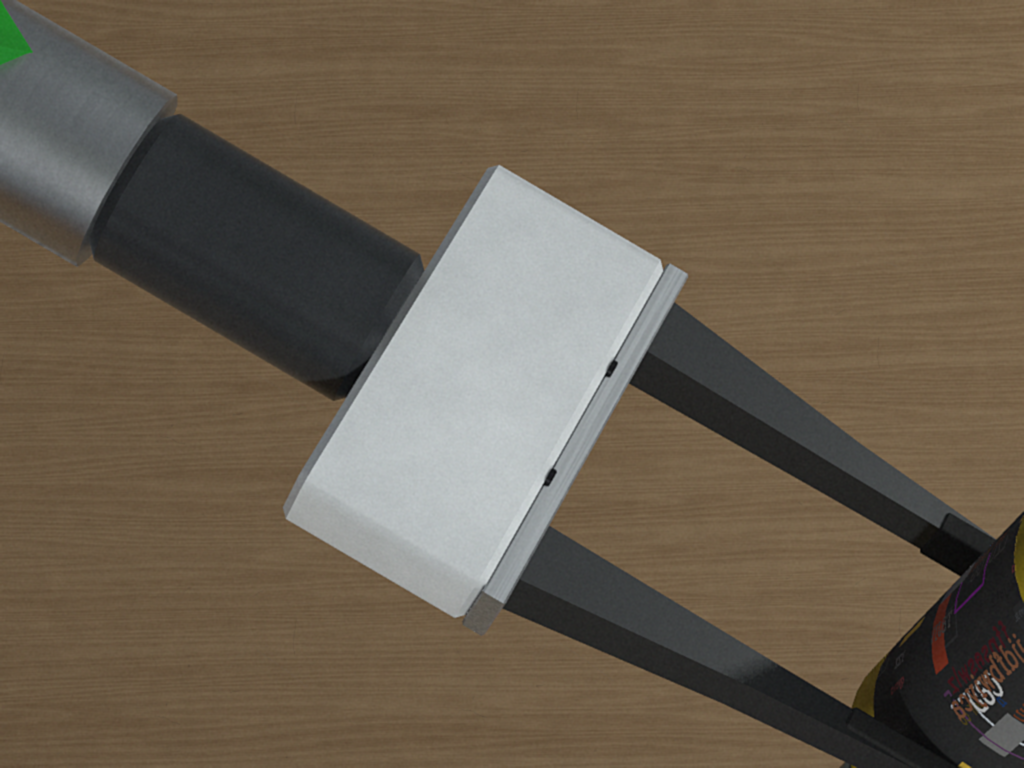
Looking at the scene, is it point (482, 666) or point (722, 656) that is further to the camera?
point (482, 666)

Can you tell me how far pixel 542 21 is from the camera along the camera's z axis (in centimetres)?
218.9

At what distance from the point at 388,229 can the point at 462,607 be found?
1359 mm

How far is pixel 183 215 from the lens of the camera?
0.777m

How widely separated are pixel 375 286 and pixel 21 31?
101 mm

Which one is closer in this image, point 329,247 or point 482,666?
point 329,247

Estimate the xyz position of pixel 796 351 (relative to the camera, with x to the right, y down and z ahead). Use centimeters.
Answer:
(17.6, -2.0, 208.9)

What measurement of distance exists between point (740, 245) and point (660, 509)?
0.188 metres

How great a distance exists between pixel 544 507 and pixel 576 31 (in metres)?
1.433

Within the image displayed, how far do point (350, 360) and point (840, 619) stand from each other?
49.74 inches

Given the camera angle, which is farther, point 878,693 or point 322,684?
point 322,684

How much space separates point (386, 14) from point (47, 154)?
142.8cm

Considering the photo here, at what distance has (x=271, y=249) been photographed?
778 millimetres

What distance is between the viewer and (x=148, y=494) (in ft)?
6.704

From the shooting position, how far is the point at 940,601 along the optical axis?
782 mm

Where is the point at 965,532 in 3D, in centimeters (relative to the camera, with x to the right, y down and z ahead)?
(10.8, 3.6, 80.7)

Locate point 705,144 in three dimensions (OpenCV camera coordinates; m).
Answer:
(0.123, -0.153, 2.151)

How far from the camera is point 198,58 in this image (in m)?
2.175

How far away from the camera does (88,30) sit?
85.94 inches

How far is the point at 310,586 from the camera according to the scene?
2019 mm

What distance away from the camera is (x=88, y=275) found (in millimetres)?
2107
